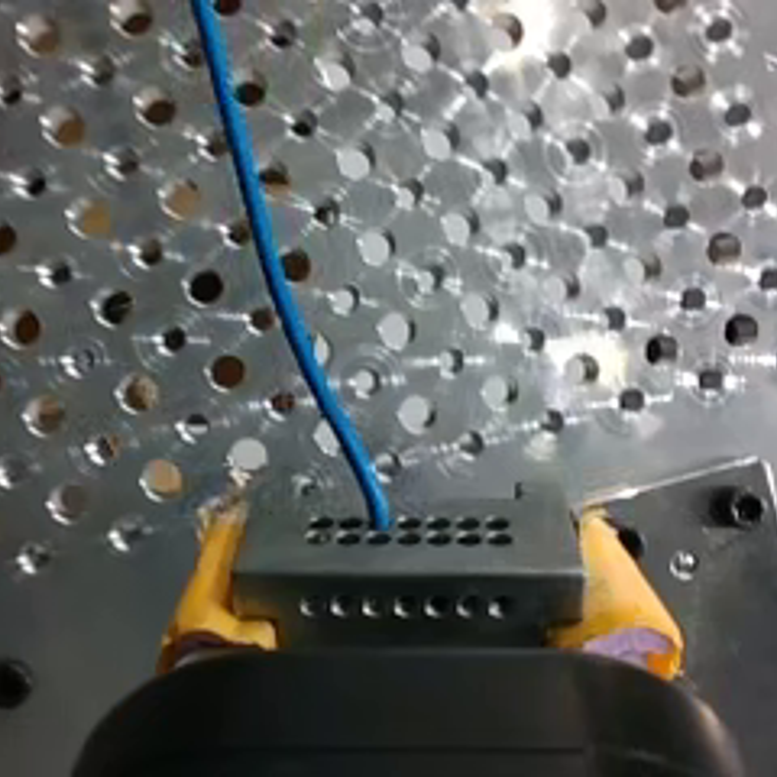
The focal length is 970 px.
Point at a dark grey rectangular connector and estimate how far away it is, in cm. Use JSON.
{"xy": [467, 577], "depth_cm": 11.0}
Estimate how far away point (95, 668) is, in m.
0.218
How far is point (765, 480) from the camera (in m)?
0.231
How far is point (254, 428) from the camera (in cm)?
22.0
